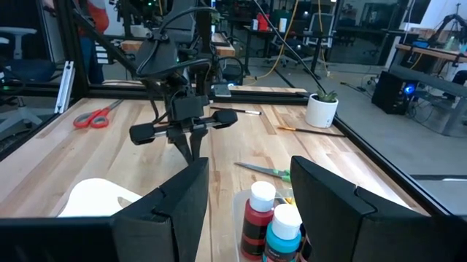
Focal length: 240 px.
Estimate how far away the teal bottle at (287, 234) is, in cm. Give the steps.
Physical size ≈ 3.4 cm
Edge pixels: (266, 231), (301, 236)
Size in pixels = √((301 − 266)² + (236 − 231)²) = 35 px
Distance from the camera = focal length × physical size / size in pixels = 240 × 3.4 / 35 = 23.3 cm
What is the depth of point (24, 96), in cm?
69.7
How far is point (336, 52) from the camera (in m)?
4.865
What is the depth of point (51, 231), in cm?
3.4
